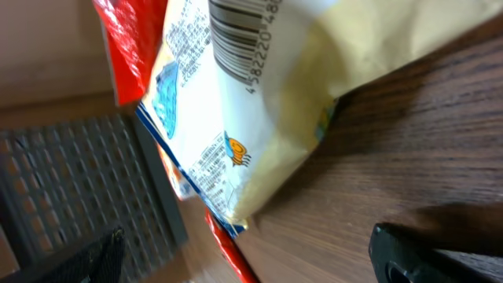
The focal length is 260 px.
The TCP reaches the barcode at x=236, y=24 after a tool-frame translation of 0.2 cm left, 7.1 cm up and 1.6 cm back.
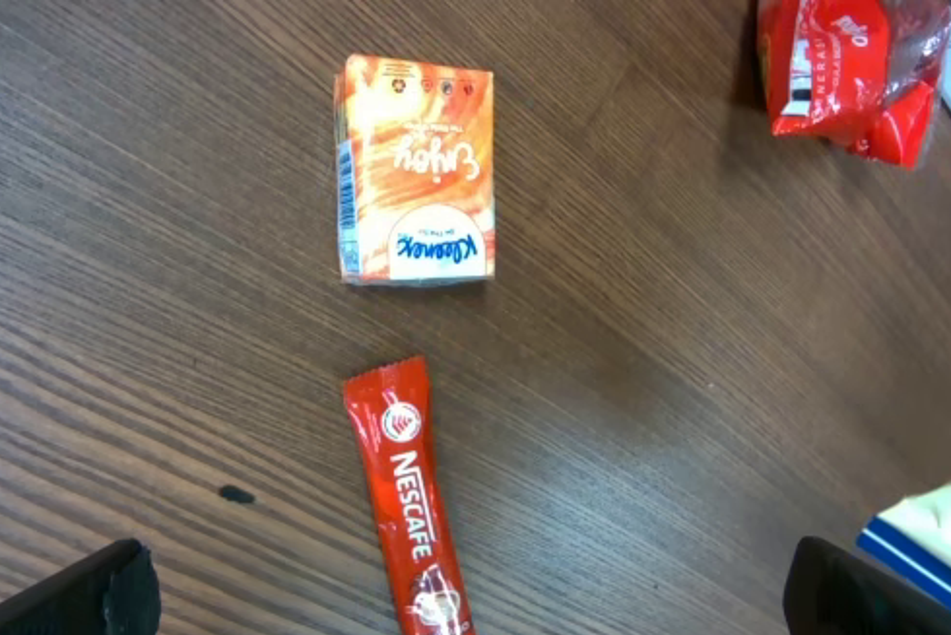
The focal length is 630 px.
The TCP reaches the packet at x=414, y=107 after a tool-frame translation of 1.9 cm left, 5.3 cm up and 15.5 cm forward.
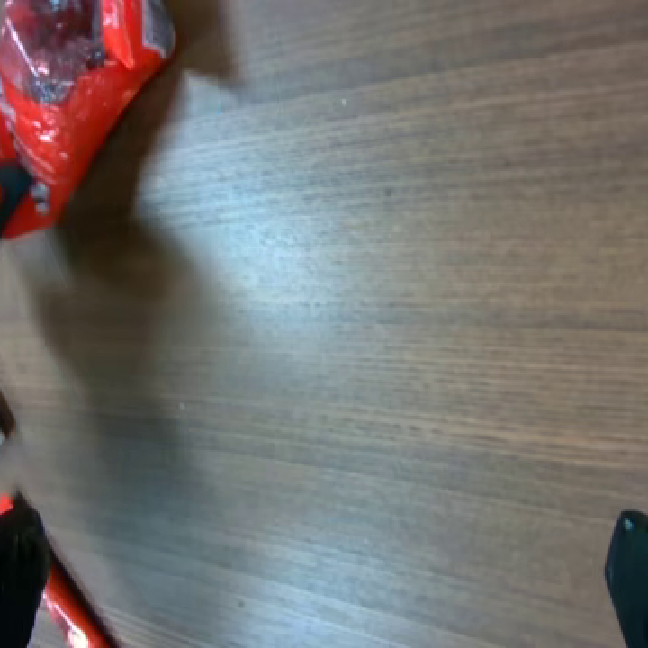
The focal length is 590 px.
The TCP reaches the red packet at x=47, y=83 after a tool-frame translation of 13.3 cm left, 6.1 cm up and 22.2 cm forward.
